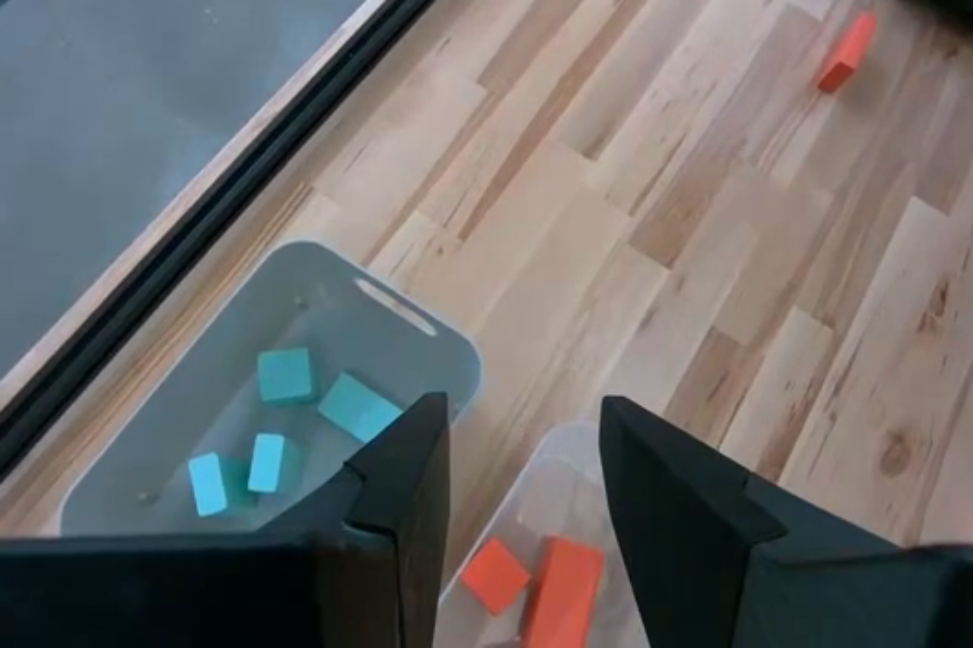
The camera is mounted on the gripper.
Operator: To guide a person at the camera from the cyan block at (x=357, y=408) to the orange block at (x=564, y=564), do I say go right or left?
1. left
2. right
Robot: 2
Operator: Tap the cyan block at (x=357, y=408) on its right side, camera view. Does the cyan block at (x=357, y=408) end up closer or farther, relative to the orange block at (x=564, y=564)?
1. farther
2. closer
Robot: 1
